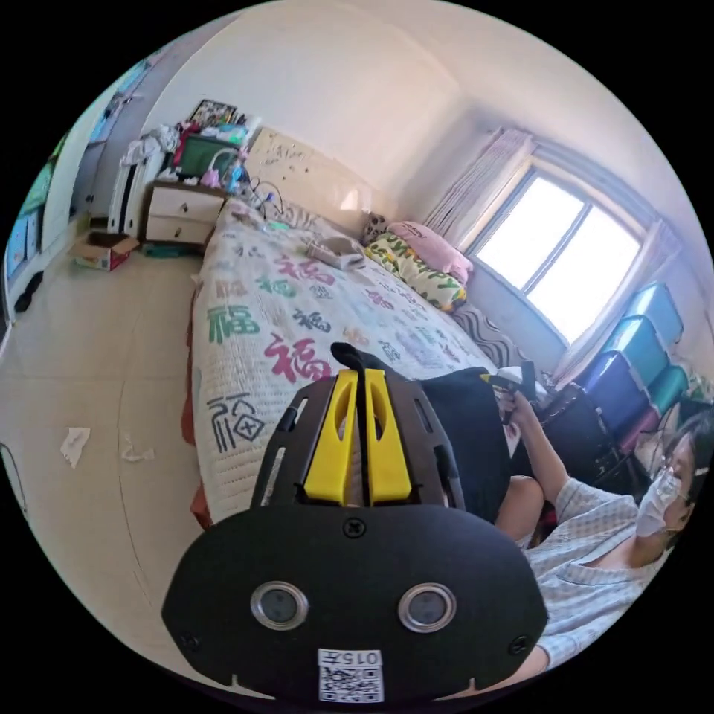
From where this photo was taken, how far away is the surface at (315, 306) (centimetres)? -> roughly 57.1cm
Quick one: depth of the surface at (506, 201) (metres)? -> roughly 1.689m
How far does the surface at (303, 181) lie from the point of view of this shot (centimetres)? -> roughly 152.1cm
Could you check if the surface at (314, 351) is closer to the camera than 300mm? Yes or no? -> no
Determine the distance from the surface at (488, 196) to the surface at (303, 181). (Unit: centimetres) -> roughly 200.2cm
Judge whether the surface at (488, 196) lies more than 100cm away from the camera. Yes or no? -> yes
